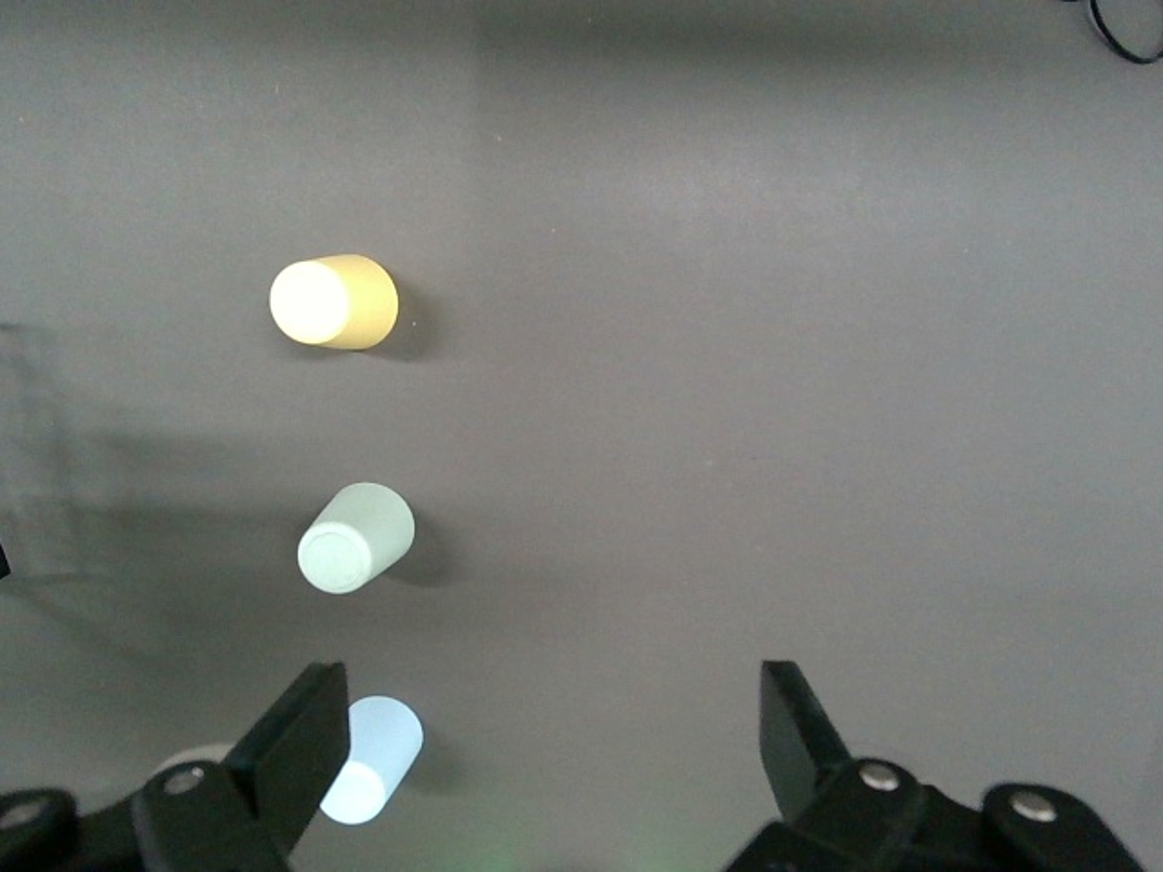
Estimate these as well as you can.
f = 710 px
the yellow cup at <337, 300> broader than 3.4 inches
Answer in JSON. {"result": false}
What length does the yellow cup at <337, 300> have? Measure in inches. Answer in JSON. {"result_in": 3.9}
